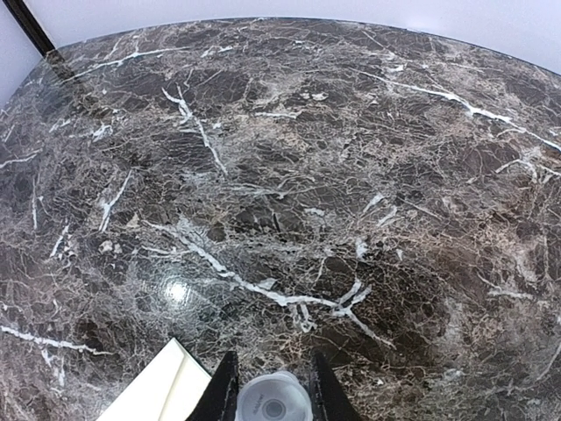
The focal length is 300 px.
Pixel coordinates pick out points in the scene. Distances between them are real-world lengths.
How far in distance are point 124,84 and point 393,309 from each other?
0.415 metres

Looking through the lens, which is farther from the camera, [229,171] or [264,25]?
[264,25]

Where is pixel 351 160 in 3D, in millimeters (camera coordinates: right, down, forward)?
(69, -45, 254)

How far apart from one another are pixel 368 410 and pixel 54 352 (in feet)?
0.897

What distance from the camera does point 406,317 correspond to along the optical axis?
192 millimetres

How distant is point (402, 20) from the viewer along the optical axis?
0.355 m

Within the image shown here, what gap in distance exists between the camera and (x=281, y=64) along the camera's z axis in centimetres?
32.4

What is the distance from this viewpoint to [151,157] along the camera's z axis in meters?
0.288

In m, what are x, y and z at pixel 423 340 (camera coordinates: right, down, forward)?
(0.108, 0.092, 0.182)

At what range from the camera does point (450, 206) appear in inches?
8.76

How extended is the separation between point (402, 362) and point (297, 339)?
0.254 feet

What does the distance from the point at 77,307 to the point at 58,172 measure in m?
0.179

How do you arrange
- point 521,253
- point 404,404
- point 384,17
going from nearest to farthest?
point 404,404, point 521,253, point 384,17

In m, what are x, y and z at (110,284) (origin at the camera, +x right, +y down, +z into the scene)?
(-0.143, 0.064, 0.233)

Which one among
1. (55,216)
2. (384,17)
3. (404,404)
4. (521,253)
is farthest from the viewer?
(384,17)

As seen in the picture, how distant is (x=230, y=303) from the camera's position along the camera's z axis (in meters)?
0.215

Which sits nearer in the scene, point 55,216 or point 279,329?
point 279,329

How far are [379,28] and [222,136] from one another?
0.880 ft

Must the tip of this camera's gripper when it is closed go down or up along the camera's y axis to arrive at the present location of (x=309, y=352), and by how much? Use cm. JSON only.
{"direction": "down", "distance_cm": 4.6}

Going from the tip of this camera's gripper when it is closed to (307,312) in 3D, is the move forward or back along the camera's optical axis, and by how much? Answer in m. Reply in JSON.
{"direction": "forward", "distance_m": 0.111}

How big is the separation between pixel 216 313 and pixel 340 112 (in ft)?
0.705

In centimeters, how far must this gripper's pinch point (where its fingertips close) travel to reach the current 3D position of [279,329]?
11.3

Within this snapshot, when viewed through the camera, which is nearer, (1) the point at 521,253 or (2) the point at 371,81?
(1) the point at 521,253

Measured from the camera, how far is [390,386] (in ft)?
0.565

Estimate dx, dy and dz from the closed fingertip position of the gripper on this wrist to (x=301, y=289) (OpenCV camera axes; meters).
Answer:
(0.021, 0.005, 0.119)

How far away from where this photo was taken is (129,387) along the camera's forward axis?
19.1 centimetres

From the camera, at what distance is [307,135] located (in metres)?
0.272
